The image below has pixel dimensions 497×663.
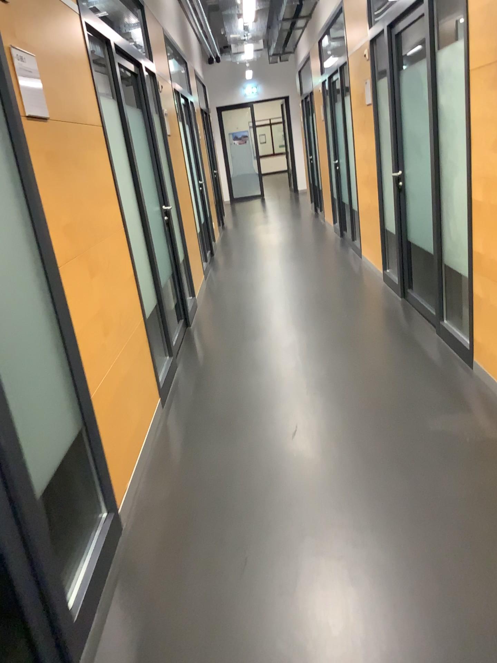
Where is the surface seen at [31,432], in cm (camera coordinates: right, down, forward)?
(-62, 31, 157)

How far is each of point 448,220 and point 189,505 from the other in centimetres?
219

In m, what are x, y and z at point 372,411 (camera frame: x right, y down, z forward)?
(0.66, 0.46, 2.88)

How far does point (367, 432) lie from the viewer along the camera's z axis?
8.81 feet

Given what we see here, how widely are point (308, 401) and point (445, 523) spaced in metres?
1.19

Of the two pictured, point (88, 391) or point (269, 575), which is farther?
point (88, 391)

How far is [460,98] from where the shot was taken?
2777mm

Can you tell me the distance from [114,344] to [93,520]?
736 mm

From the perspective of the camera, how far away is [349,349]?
12.3 ft

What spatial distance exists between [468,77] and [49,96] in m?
1.88

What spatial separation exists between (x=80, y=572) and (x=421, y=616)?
1.09 metres

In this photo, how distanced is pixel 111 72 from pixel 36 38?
3.47 ft

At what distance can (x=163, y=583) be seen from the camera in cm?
191

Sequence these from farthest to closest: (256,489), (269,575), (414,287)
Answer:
(414,287), (256,489), (269,575)

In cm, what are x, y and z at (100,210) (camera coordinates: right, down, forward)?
(-66, -51, 247)

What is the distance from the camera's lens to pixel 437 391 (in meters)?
3.02

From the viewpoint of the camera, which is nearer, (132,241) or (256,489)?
(256,489)

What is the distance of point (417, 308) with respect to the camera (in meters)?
4.35

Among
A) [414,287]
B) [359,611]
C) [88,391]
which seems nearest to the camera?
[359,611]

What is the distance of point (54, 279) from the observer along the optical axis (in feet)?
5.99

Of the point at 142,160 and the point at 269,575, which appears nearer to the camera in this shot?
the point at 269,575

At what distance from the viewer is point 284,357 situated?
12.4ft

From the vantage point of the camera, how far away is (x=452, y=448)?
2.47 m
